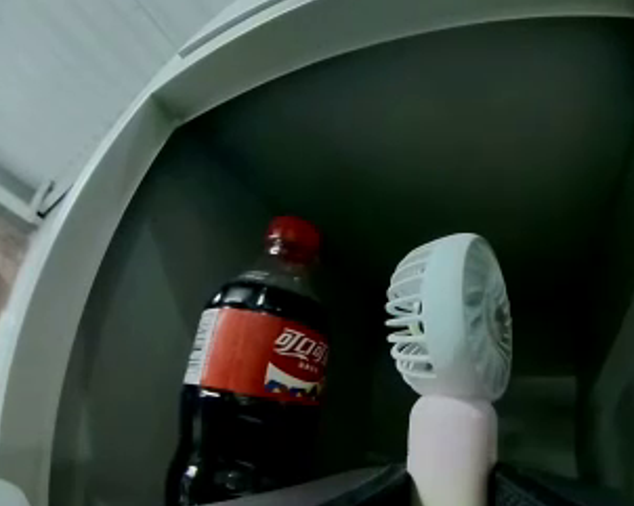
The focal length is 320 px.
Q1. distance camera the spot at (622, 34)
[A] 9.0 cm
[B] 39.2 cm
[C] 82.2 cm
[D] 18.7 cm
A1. [A] 9.0 cm

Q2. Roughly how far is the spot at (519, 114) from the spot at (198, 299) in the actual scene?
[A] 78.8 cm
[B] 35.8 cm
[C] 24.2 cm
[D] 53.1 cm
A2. [C] 24.2 cm

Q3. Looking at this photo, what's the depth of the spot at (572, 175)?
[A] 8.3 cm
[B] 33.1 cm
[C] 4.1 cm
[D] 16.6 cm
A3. [D] 16.6 cm

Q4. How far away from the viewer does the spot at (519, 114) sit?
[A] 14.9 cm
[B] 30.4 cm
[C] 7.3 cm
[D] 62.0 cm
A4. [A] 14.9 cm

